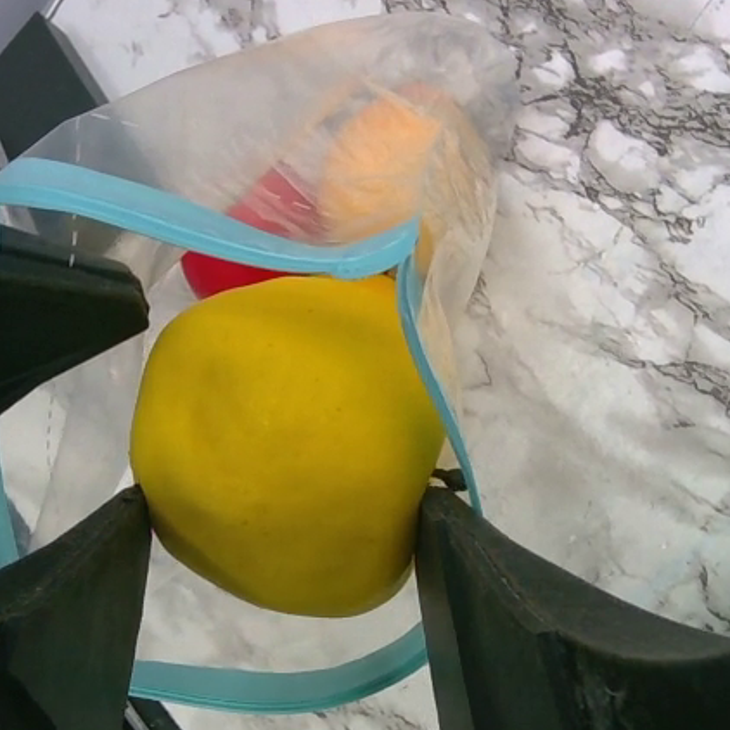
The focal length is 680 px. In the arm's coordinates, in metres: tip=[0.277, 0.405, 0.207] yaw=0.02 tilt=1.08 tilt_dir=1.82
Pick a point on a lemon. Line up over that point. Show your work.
Lemon: at (286, 436)
Where the gripper would land: (293, 503)
Error right in the image ≈ 0.009 m
Error up in the image ≈ 0.012 m
Image right, in the arm's axes = (cos(yaw), sin(yaw)) = (cos(0.02), sin(0.02)) = (1.000, 0.020)
Image up, in the arm's axes = (-sin(yaw), cos(yaw)) = (-0.020, 1.000)
Move = error right × image right + error up × image up = 0.009 × (1.000, 0.020) + 0.012 × (-0.020, 1.000) = (0.009, 0.012) m
New position = tip + move = (0.277, 0.405) + (0.009, 0.012) = (0.286, 0.417) m
Distance to move = √(0.009² + 0.012²) = 0.015 m
Lined up before moving (within 0.02 m)? 0.015 < 0.02, so yes
